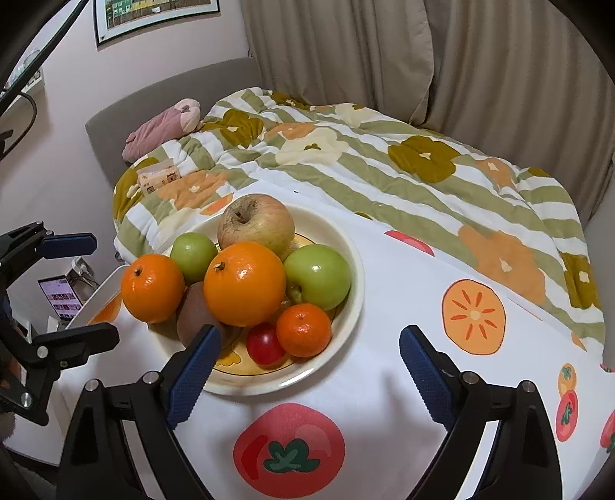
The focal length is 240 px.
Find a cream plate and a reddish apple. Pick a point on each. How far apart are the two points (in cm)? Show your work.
Cream plate: at (356, 292), depth ≈ 17.3 cm
Reddish apple: at (256, 227), depth ≈ 18.3 cm
Difference across the image ≈ 9.2 cm
Depth difference = 18.3 − 17.3 = 1.0 cm
Total distance = √(difference across the image² + depth difference²) = √(9.2² + 1.0²) = 9.3 cm
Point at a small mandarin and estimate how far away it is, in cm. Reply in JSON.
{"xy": [304, 330], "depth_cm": 14.3}
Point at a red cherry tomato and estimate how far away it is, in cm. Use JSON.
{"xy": [265, 343], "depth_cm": 15.6}
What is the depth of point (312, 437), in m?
0.137
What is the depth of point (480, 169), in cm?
55.2
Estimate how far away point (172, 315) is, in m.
0.159
